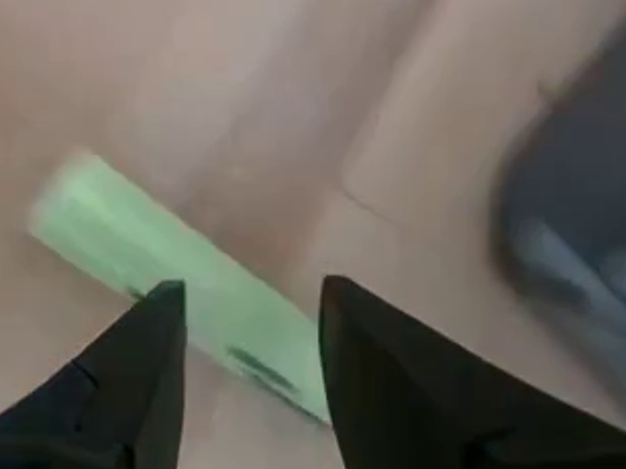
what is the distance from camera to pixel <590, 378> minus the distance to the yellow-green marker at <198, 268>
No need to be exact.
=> Around 5 centimetres.
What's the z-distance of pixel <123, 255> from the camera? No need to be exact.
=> Around 12 centimetres.
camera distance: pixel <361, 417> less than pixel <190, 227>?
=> Yes.
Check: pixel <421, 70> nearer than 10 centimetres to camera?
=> No.
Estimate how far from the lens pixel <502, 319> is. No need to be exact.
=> Around 16 centimetres.
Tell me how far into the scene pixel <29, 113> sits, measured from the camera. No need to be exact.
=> Around 12 centimetres.
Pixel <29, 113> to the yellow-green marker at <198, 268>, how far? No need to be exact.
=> Around 4 centimetres.
